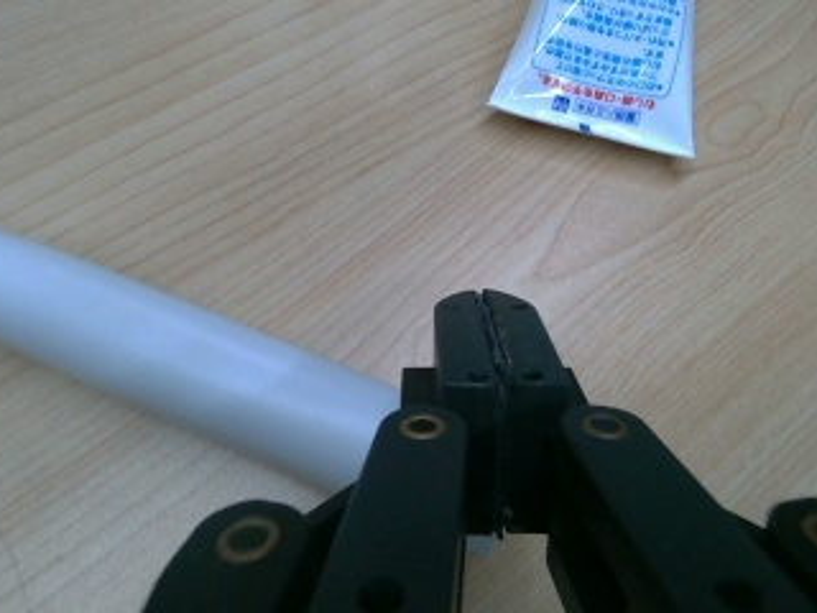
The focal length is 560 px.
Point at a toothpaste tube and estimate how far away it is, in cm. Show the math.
Pixel: (596, 77)
Edges: (501, 79), (690, 79)
Span in pixels = 690 - 501 = 189 px
True span ≈ 5.5 cm
Distance from the camera = focal length * true span / span in pixels = 560 * 5.5 / 189 = 16.3 cm
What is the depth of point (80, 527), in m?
0.120
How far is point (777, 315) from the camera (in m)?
0.149
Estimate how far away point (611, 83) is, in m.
0.165
